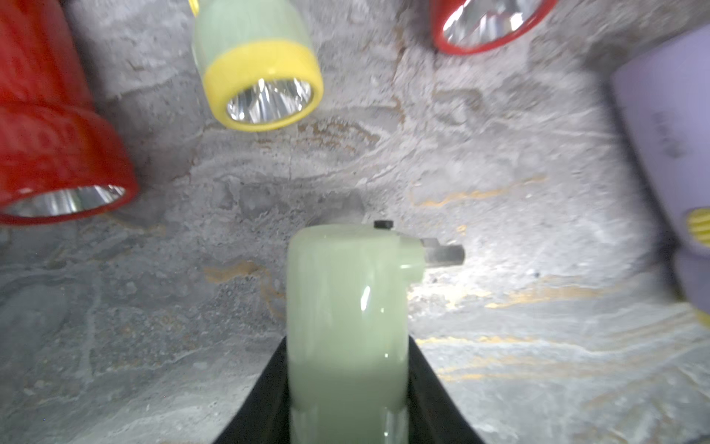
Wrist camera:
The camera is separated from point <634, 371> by 129 mm.
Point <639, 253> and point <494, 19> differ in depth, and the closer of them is point <494, 19>.
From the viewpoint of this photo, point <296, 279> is 66 mm away.
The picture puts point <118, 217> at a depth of 128 mm.
